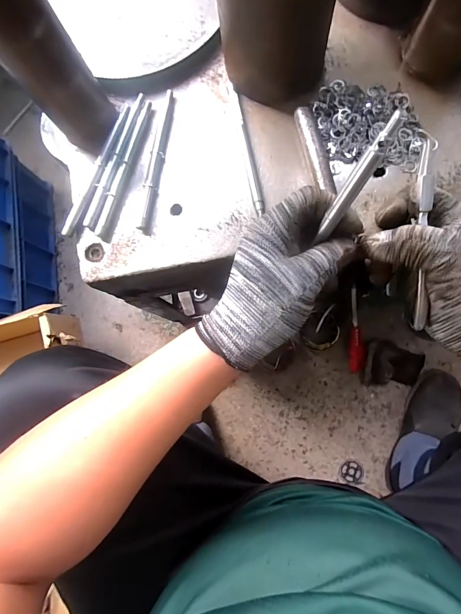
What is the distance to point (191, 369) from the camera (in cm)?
26.8

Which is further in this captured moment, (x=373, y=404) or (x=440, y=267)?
(x=373, y=404)

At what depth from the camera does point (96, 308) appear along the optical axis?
83.4cm

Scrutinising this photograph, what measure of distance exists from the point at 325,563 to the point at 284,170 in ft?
1.232

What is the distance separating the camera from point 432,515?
1.334 ft

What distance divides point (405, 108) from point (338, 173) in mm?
103

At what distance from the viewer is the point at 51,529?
0.249 meters

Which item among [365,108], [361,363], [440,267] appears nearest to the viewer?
[440,267]

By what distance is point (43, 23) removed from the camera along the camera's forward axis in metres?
0.292

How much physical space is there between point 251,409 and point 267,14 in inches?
26.78

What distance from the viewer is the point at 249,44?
1.078 feet

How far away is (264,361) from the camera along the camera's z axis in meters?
0.763

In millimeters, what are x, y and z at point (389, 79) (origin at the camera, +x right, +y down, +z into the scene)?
(179, -256, 391)

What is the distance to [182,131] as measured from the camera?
0.406m

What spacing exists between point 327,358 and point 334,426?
0.147 metres

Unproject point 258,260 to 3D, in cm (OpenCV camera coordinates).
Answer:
(2.0, -3.3, 25.3)

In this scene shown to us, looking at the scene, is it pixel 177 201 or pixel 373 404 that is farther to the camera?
pixel 373 404

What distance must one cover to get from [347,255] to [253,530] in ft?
0.905

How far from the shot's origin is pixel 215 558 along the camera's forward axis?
0.328 m

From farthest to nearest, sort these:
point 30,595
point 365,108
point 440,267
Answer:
point 365,108 > point 30,595 > point 440,267

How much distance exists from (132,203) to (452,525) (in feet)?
1.648

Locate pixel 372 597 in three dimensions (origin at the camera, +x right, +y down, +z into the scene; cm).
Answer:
(10.5, 21.4, 25.6)

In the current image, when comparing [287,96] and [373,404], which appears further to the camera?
[373,404]
